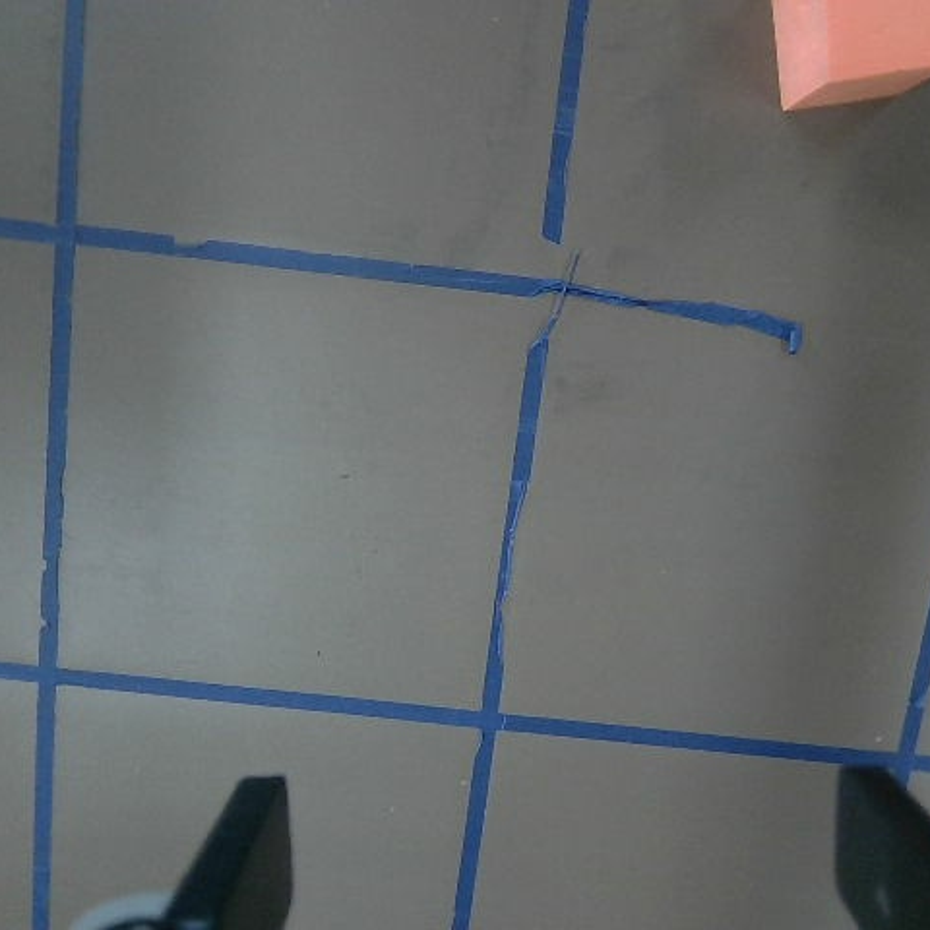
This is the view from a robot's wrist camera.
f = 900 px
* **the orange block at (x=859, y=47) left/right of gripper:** right
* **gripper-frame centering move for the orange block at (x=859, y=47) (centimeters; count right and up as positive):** (14.5, 21.5)
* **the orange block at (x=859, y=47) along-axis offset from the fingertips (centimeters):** 25.2
